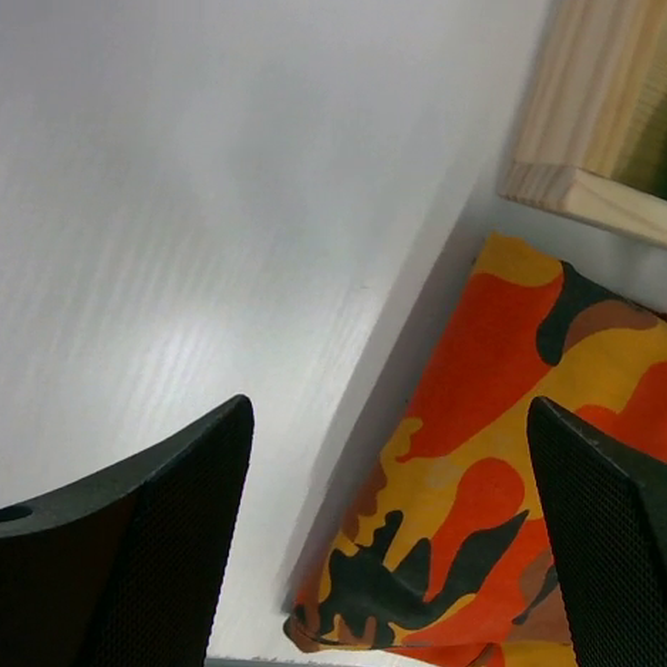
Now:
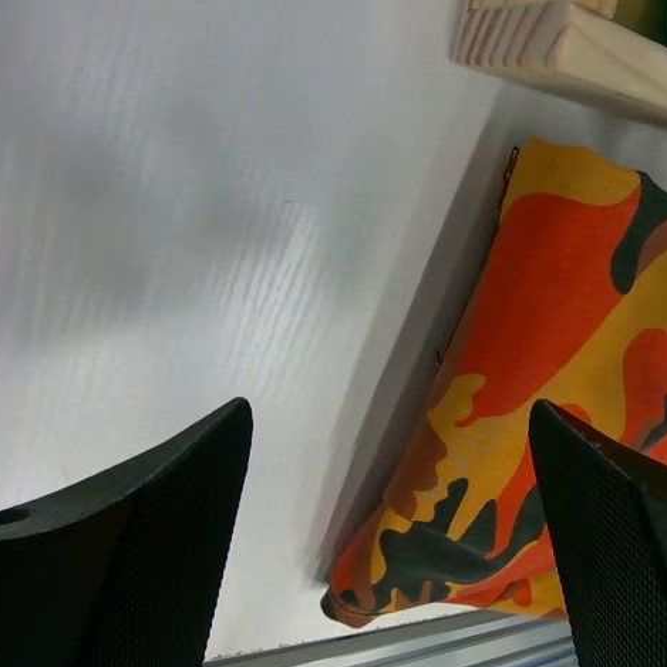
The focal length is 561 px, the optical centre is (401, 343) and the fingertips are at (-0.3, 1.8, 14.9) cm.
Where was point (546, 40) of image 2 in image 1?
[560, 190]
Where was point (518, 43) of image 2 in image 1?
[541, 189]
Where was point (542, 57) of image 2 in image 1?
[556, 201]
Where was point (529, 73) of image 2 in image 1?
[548, 210]
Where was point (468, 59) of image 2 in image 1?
[508, 195]
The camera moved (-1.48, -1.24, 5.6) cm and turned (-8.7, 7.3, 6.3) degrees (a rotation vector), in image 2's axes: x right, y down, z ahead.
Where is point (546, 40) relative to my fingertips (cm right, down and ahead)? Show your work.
In image 1: (560, 190)
Lens distortion: small
Without the rotation = (560, 190) rotated by (8.7, -7.3, -6.3) degrees = (469, 86)
Shift in x = 469 - 546 = -77 px
Pixels from centre = 469 - 401 = 68 px
Depth = (focal length * move right - pixels from centre * move ahead) / shift = (561 * (-1.48) - 68 * 5.6) / (-77) = (-830.28 - 380.8) / (-77) = -1211.08 / (-77) = 15.7 cm
Right of the camera = (x - centre x) * depth / focal length = (546 - 401) * 15.7 / 561 = 4.1 cm
Down from the camera = (y - centre y) * depth / focal length = (40 - 343) * 15.7 / 561 = -8.5 cm
Offset = (right, down, depth) - fingertips = (4.1, -8.5, 15.7) - (-0.3, 1.8, 14.9) = (4.4, -10.3, 0.8) cm
Would closing now pinch that exact spot? no
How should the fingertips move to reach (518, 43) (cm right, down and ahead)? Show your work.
In image 1: (541, 189)
Lens distortion: small
Without the rotation = (541, 189) rotated by (8.7, -7.3, -6.3) degrees = (450, 86)
Shift in x = 450 - 518 = -68 px
Pixels from centre = 450 - 401 = 49 px
Depth = (focal length * move right - pixels from centre * move ahead) / shift = (561 * (-1.48) - 49 * 5.6) / (-68) = (-830.28 - 274.4) / (-68) = -1104.68 / (-68) = 16.2 cm
Right of the camera = (x - centre x) * depth / focal length = (518 - 401) * 16.2 / 561 = 3.4 cm
Down from the camera = (y - centre y) * depth / focal length = (43 - 343) * 16.2 / 561 = -8.7 cm
Offset = (right, down, depth) - fingertips = (3.4, -8.7, 16.2) - (-0.3, 1.8, 14.9) = (3.7, -10.5, 1.3) cm
Would closing now pinch that exact spot? no
